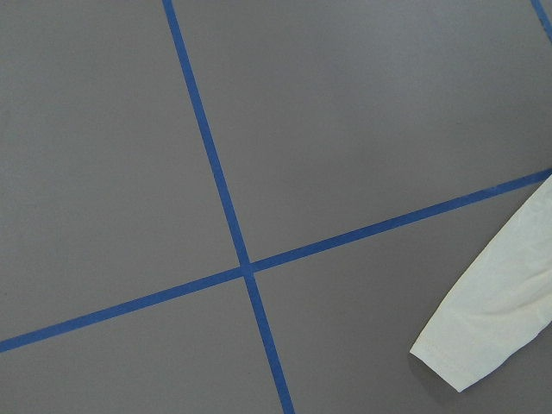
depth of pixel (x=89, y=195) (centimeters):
39.8
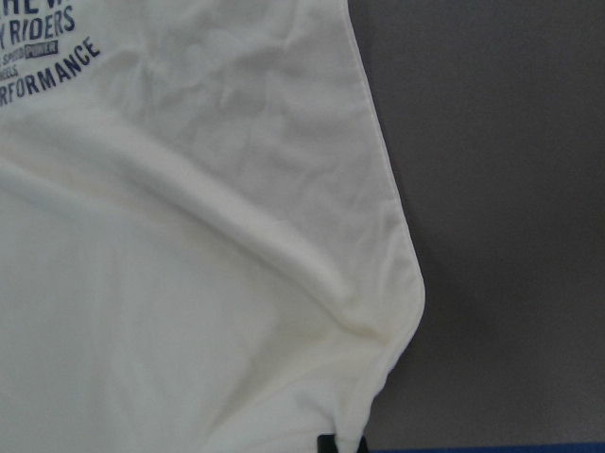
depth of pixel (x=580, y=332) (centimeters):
18.2
